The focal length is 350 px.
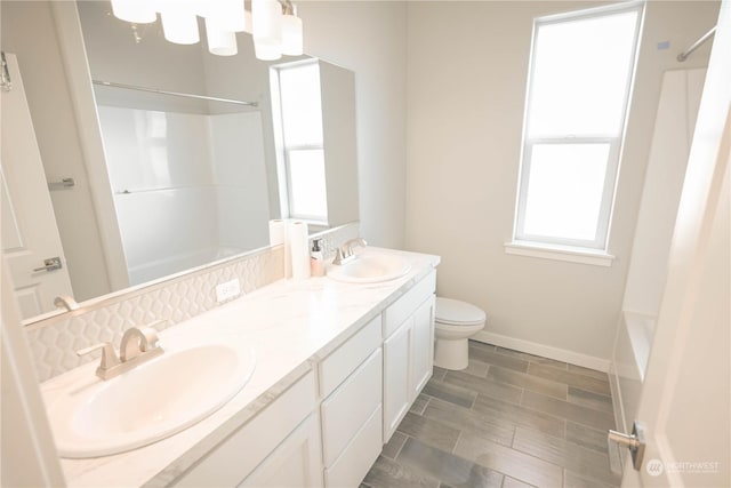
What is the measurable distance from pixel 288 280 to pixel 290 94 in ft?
3.14

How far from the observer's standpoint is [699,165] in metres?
0.60

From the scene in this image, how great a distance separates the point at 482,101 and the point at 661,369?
2253 mm

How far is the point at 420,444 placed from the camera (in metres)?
1.88

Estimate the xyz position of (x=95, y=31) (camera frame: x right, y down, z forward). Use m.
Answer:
(-0.82, -0.65, 1.07)

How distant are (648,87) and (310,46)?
191 centimetres

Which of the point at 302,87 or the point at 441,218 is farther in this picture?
the point at 441,218

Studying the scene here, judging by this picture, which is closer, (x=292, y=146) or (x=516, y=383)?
(x=292, y=146)

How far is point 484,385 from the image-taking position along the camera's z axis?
2355 mm

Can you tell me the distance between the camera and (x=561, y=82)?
232 cm

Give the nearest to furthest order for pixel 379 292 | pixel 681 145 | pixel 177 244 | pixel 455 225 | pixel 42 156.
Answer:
pixel 42 156 < pixel 177 244 < pixel 379 292 < pixel 681 145 < pixel 455 225

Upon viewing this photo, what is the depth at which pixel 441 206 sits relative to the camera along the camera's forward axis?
2830mm

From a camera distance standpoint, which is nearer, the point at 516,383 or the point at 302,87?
the point at 302,87

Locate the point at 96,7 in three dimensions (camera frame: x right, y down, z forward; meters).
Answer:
(-0.81, -0.71, 1.06)

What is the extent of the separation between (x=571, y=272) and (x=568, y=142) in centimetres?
89

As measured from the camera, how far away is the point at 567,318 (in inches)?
100

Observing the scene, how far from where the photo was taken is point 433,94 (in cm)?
267

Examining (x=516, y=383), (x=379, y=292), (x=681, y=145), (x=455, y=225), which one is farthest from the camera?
(x=455, y=225)

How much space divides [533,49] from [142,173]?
8.00 ft

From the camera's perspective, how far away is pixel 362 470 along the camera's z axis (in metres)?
1.59

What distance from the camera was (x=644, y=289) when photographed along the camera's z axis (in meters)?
2.23

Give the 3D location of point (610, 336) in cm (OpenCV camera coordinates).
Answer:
(168, 64, 242)

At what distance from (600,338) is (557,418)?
744 millimetres
